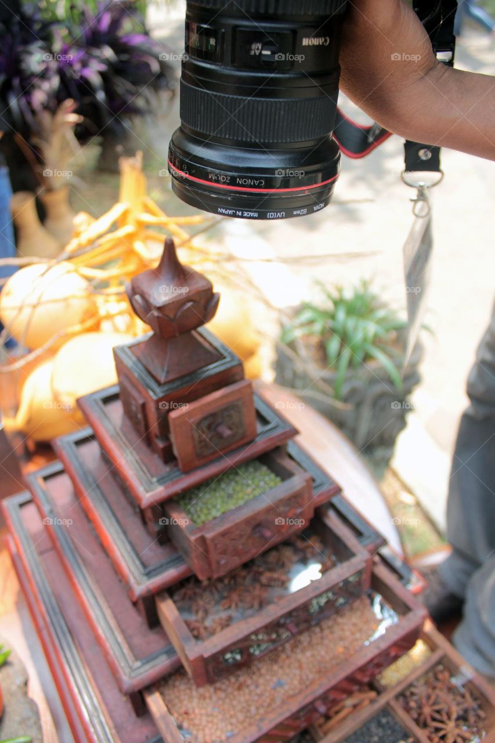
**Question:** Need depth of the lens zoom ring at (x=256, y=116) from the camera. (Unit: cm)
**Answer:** Around 42.4 cm.

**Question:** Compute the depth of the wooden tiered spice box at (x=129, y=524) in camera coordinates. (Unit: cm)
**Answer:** Around 54.4 cm.

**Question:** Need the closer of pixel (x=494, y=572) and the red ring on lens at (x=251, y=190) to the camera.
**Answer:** The red ring on lens at (x=251, y=190).

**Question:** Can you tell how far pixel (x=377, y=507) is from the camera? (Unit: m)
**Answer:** Around 0.754 m.

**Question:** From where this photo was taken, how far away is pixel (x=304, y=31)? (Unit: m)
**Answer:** Around 0.411 m.

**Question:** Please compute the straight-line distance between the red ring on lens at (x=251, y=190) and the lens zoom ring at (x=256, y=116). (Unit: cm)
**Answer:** Around 3.7 cm.

